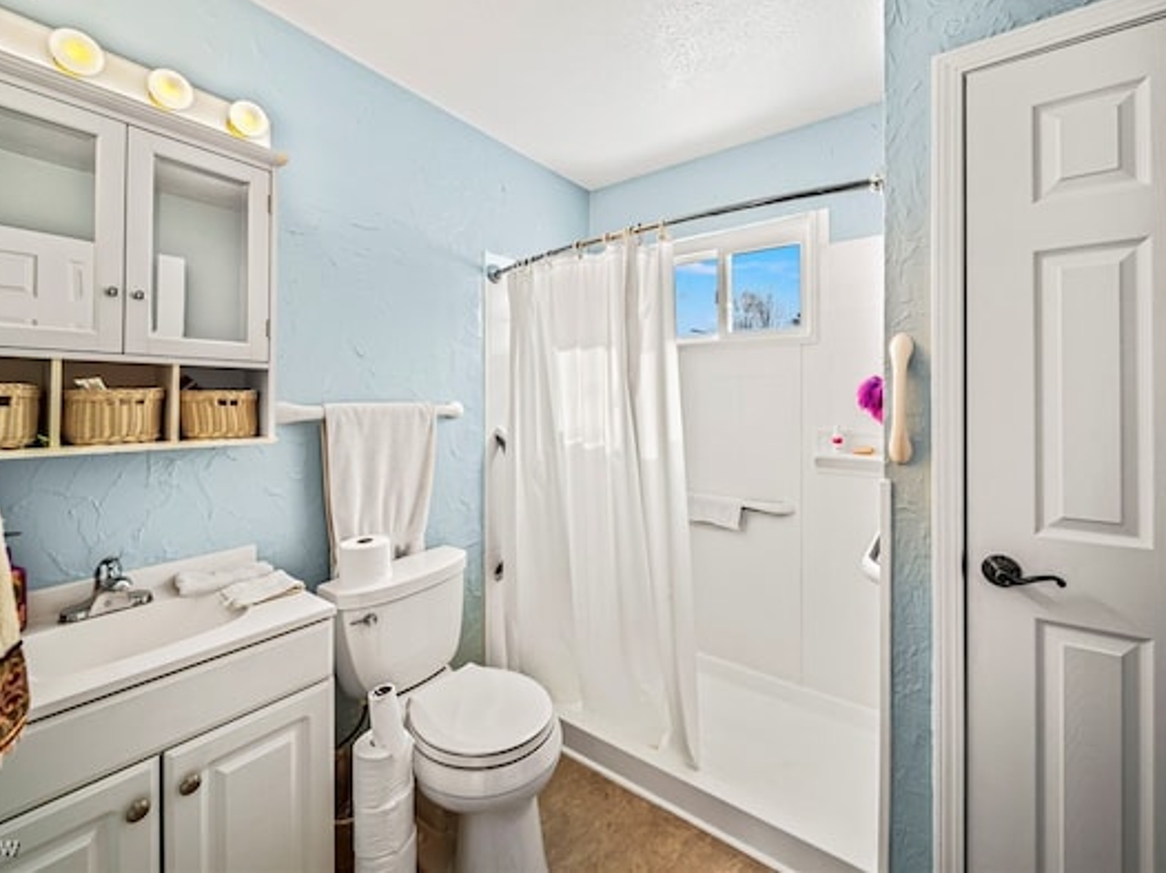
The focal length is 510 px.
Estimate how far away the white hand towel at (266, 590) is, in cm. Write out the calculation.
Edges: (225, 605), (299, 579)
Physical size ≈ 20.1 cm
Apparent size = √((299 - 225)² + (605 - 579)²) = 78 px
Distance = focal length × physical size / apparent size = 510 × 20.1 / 78 = 131.4 cm
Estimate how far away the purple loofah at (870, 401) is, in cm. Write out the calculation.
Edges: (875, 374), (875, 421)
Physical size ≈ 15.2 cm
Apparent size = 421 - 374 = 47 px
Distance = focal length × physical size / apparent size = 510 × 15.2 / 47 = 164.9 cm
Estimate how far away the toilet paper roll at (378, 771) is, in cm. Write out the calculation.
Edges: (370, 730), (370, 810)
Physical size ≈ 19.6 cm
Apparent size = 810 - 730 = 80 px
Distance = focal length × physical size / apparent size = 510 × 19.6 / 80 = 125.0 cm
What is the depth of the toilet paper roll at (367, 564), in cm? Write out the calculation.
Edges: (335, 559), (393, 559)
Physical size ≈ 16.9 cm
Apparent size = 393 - 335 = 58 px
Distance = focal length × physical size / apparent size = 510 × 16.9 / 58 = 148.6 cm
